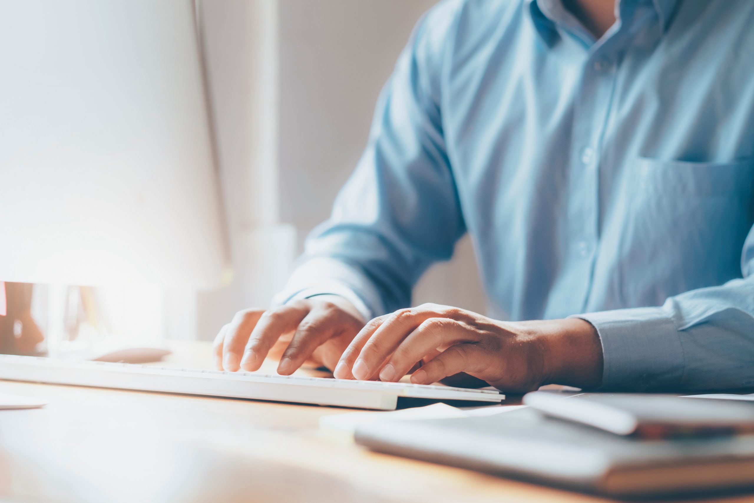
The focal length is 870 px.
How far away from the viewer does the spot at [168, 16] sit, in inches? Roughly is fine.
From the viewpoint of this photo, the spot at [168, 16] is 29 inches away.
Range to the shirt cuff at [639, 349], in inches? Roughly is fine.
The distance between the lens and the shirt cuff at [639, 349] is 29 inches.
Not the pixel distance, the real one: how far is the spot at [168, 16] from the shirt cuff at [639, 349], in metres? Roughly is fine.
The distance separating the spot at [168, 16] and the shirt cuff at [639, 349] is roughly 0.49 metres.
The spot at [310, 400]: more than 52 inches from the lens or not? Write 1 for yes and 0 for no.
0
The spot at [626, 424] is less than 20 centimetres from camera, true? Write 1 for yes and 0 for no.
0
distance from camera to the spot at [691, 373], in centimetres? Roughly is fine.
The depth of the spot at [691, 373] is 75 centimetres.
